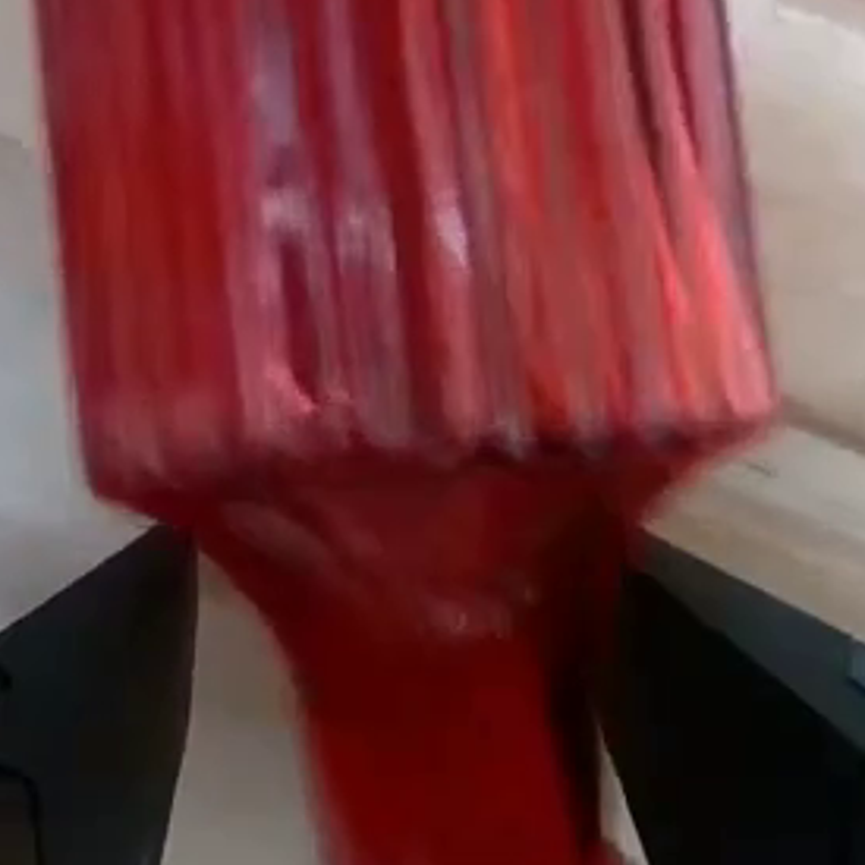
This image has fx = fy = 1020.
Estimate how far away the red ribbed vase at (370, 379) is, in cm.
7.5
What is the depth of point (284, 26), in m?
0.070
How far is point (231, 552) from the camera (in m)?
0.084
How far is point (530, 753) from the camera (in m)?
0.089
